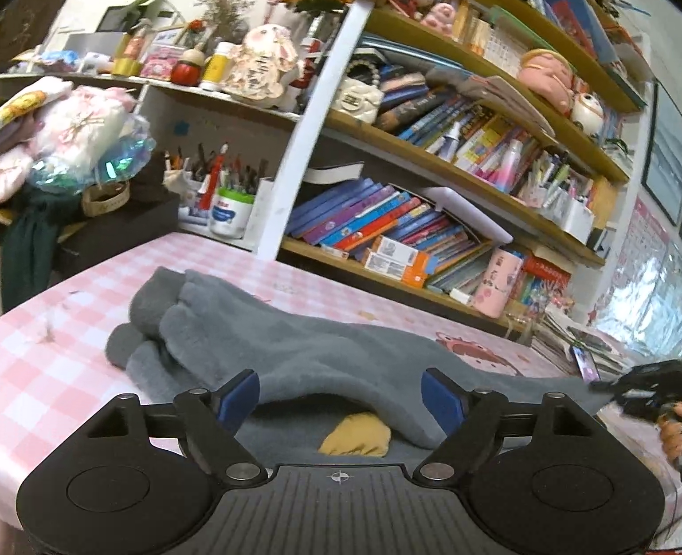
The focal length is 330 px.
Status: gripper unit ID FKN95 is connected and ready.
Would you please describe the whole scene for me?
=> A crumpled grey cloth with a yellowish patch lies on a checked tabletop, with a black gripper in the foreground. Behind it are shelves crowded with books, pens, plush toys and other small items. At the right edge, a hand can be seen near another black device.
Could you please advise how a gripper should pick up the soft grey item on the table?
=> Pinch a raised fold of the fabric gently and lift it slowly so that it doesn't snag or drag other things along.
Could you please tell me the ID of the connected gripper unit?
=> The connected gripper unit's ID is FKN95.
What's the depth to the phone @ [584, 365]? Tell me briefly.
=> Close to 22.4 inches.
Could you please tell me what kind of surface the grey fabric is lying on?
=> It is lying on a table surface with a pink and white checked pattern.
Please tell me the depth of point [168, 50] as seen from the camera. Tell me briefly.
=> It's about 22.1 inches away.
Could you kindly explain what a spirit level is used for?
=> A spirit level is used to check whether a surface is perfectly horizontal or vertical.
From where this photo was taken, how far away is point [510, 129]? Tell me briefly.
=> 28.4 inches, roughly.
